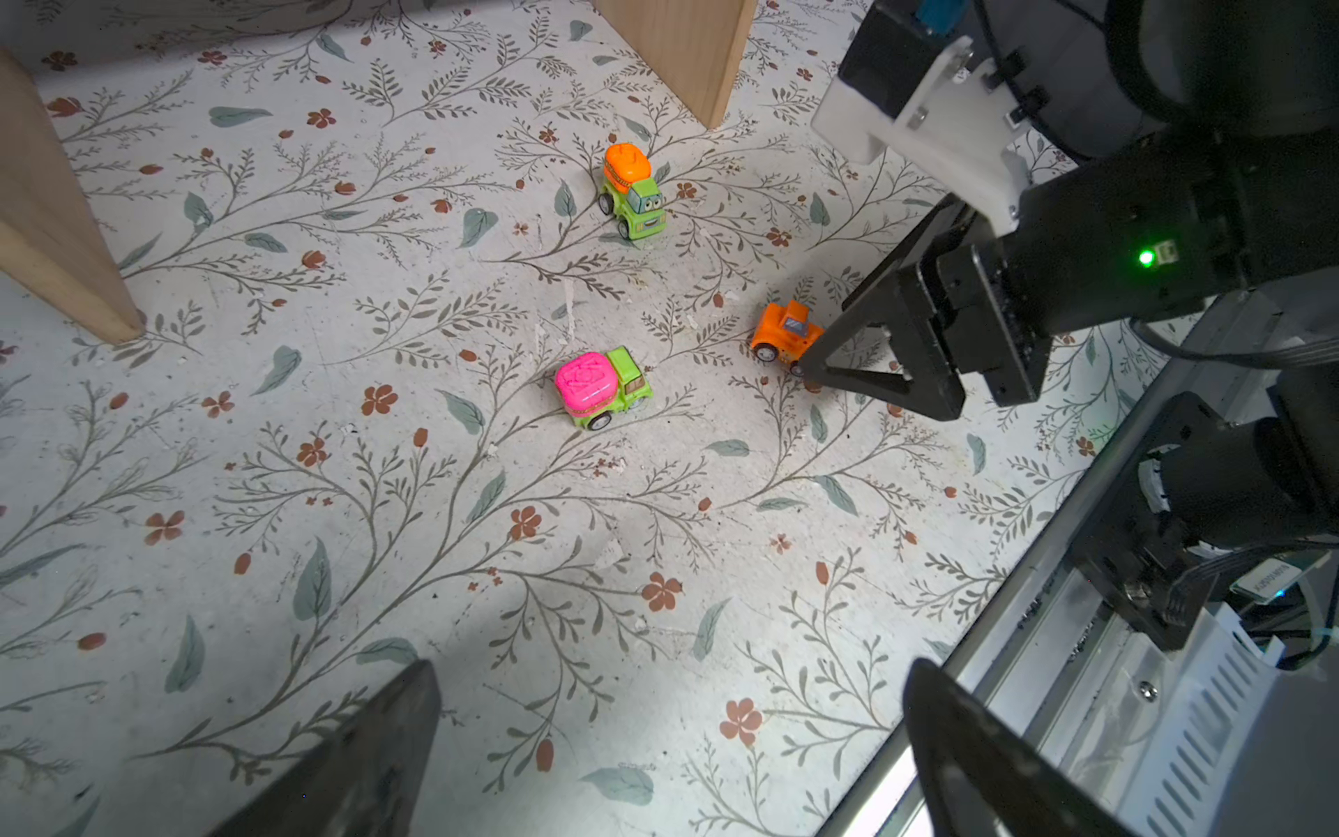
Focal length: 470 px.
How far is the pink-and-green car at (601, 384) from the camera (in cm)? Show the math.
True span ≈ 4.2 cm
Opposite edges: (566, 408), (635, 362)
Span in the image = √((635 - 566)² + (408 - 362)²) = 83 px
Depth = focal length · true span / span in the image = 470 · 4.2 / 83 = 23.8 cm
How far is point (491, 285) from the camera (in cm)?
28.1
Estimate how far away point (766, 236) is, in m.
0.34
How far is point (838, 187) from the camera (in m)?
0.39
